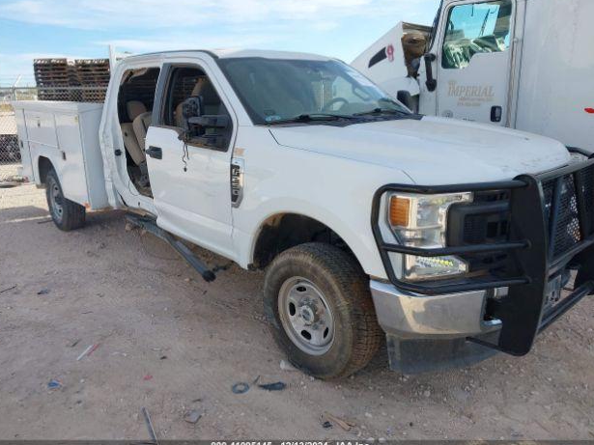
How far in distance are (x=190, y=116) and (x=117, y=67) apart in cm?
200

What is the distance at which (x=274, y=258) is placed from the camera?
12.7 ft

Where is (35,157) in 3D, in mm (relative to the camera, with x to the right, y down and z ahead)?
(-3463, -856, 7037)

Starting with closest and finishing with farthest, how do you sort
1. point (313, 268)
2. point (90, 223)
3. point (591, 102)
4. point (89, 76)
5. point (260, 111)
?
point (313, 268)
point (260, 111)
point (591, 102)
point (90, 223)
point (89, 76)

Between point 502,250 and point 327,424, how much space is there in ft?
4.54

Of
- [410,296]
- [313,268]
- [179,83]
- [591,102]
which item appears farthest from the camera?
[591,102]

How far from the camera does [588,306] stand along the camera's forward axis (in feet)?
14.7

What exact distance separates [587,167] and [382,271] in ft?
5.39

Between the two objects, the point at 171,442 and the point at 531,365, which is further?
the point at 531,365

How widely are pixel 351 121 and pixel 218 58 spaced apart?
3.84 ft

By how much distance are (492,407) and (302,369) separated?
1.18 m

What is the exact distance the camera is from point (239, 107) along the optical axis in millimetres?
3785

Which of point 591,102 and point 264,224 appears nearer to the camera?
point 264,224

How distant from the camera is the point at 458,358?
9.92 feet

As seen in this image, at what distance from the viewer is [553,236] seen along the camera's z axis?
9.55 ft

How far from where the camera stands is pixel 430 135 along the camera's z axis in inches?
133

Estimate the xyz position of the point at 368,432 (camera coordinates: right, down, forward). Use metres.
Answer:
(0.40, 1.18, 3.00)

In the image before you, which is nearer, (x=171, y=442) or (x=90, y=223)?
(x=171, y=442)

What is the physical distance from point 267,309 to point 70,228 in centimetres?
432

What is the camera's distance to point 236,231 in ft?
12.6

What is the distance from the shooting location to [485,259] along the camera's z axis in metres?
2.86

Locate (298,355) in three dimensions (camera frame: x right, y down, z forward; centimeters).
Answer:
(1, 88, 353)

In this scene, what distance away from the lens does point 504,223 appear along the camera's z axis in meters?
2.83
